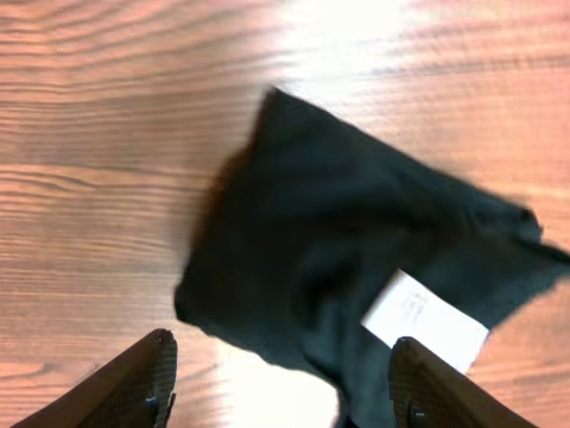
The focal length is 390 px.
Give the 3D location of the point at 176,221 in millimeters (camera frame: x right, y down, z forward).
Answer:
(-78, 6, 276)

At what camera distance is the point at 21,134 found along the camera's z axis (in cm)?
24.8

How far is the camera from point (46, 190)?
0.856 ft

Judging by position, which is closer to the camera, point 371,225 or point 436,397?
point 436,397

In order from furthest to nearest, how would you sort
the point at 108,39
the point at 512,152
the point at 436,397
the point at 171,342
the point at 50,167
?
the point at 512,152 > the point at 50,167 > the point at 108,39 > the point at 171,342 > the point at 436,397

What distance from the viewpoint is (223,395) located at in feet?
1.084

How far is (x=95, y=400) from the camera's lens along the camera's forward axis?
2.36 inches

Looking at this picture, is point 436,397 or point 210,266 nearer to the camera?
point 436,397

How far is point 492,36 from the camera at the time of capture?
251mm

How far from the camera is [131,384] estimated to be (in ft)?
0.228

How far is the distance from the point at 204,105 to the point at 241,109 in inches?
0.94

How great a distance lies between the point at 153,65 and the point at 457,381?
240mm

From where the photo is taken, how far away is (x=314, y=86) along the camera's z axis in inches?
9.96

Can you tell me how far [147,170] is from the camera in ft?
0.860

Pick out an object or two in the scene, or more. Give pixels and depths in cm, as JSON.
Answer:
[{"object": "shirt", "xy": [344, 262], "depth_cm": 25.8}]

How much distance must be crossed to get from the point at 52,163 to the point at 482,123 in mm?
296

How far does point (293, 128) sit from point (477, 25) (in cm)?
13.7

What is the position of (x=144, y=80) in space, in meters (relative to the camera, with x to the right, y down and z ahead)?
(-0.089, -0.085, 0.243)
